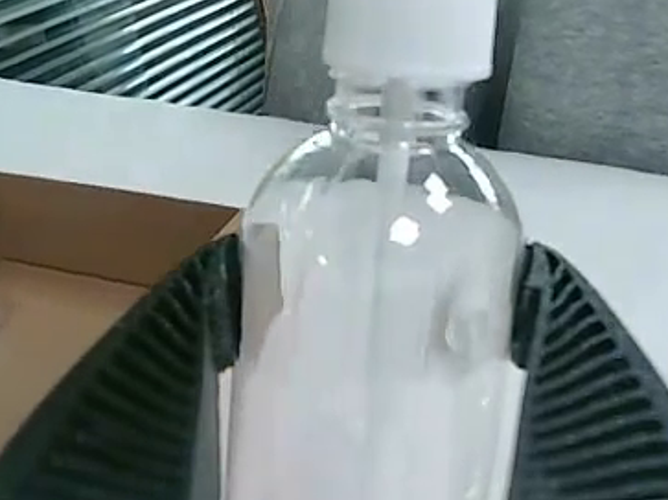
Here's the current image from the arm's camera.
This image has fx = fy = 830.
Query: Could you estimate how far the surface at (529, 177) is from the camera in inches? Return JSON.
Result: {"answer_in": 17.9}
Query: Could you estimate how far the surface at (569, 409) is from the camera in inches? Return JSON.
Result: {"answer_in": 3.9}
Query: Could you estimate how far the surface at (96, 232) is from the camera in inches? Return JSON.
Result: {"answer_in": 15.0}
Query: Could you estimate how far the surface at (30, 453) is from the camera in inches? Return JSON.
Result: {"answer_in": 3.6}
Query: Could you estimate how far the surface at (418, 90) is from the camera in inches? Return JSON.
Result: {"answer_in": 4.1}
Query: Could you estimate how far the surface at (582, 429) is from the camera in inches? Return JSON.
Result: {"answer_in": 3.7}
